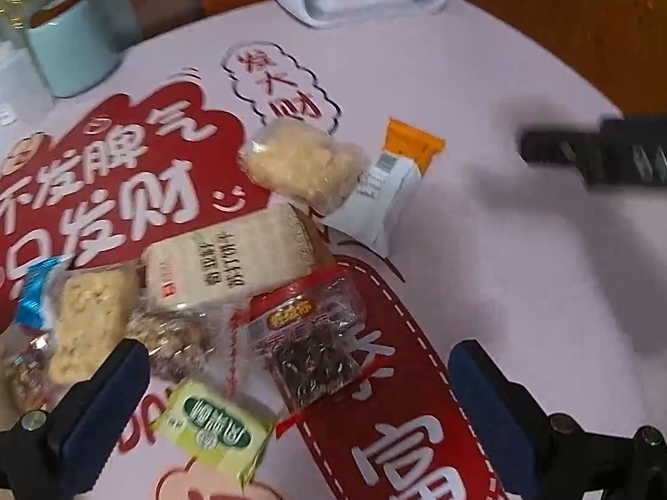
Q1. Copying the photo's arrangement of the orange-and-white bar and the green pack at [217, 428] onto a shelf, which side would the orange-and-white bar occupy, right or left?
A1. right

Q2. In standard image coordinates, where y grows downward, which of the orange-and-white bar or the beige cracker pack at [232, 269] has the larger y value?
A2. the beige cracker pack

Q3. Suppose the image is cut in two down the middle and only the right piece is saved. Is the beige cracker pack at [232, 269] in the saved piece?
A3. no

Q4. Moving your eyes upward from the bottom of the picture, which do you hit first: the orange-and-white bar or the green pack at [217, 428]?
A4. the green pack

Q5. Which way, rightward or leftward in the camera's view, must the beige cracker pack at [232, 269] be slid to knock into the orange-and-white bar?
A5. rightward

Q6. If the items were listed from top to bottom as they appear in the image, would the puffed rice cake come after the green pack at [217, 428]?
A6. no

